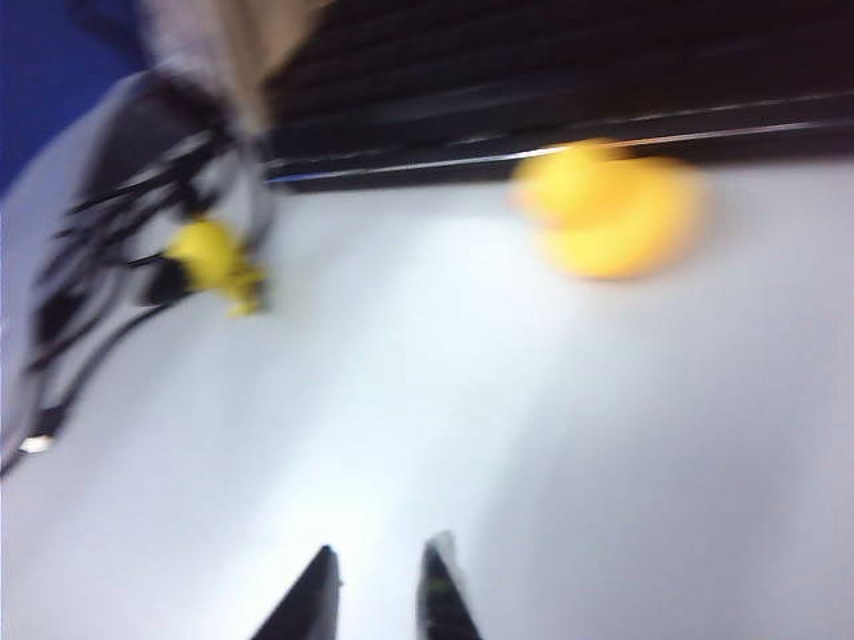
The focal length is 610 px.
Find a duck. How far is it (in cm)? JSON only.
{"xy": [607, 206], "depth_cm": 19.9}
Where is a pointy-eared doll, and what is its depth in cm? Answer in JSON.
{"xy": [215, 260], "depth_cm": 27.7}
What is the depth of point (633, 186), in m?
0.203
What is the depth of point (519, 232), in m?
0.246
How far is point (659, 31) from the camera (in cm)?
21.1
